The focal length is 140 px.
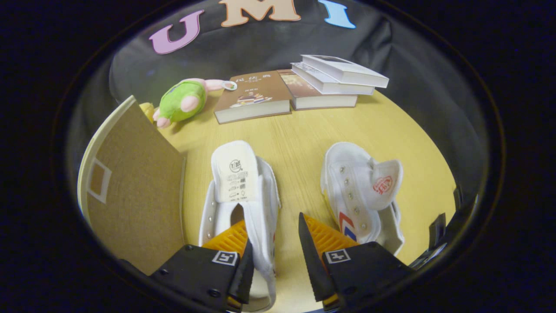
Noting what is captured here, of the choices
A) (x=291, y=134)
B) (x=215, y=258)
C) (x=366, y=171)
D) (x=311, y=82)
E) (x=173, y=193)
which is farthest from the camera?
(x=311, y=82)

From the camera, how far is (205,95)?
300 mm

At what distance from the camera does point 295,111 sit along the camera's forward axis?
0.301m

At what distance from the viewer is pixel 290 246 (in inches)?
6.03

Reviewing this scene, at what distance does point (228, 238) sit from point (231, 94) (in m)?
0.358

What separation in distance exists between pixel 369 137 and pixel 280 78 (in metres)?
0.324

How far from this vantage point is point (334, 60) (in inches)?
12.33

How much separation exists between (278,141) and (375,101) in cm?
35.5

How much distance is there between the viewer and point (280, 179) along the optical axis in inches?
8.27

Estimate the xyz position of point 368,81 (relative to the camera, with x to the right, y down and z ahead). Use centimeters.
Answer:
(22.1, -23.5, 25.1)

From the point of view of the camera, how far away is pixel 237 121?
11.50 inches

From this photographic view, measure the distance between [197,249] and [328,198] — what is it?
0.490 ft

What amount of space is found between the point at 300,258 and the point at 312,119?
11.22 inches

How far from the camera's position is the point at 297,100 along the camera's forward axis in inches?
11.26

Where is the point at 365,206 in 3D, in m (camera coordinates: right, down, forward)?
(0.074, 0.044, 0.103)

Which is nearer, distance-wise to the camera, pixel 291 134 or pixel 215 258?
pixel 215 258

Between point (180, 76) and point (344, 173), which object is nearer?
point (344, 173)

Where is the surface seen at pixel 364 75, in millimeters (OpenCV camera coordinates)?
(202, -242, 237)

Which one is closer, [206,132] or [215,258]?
[215,258]

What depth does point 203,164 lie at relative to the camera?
233mm

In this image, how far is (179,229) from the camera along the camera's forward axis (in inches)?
5.72

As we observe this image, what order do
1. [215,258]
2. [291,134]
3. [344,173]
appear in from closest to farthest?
[215,258] → [344,173] → [291,134]

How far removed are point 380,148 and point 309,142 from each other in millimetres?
149
